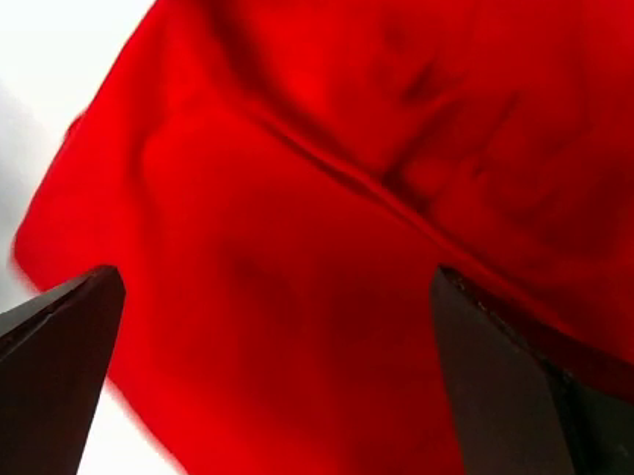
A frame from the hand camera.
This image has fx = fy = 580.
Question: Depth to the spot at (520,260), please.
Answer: The spot at (520,260) sits about 170 millimeters away.

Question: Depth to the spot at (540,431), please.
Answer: The spot at (540,431) sits about 85 millimeters away.

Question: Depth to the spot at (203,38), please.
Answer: The spot at (203,38) sits about 195 millimeters away.

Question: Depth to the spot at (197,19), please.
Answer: The spot at (197,19) sits about 194 millimeters away.

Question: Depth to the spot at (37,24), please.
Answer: The spot at (37,24) sits about 232 millimeters away.

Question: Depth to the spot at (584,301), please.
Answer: The spot at (584,301) sits about 164 millimeters away.

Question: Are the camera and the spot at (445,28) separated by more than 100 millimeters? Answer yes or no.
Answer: yes

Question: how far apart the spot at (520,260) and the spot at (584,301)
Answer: Roughly 21 millimeters in a straight line.

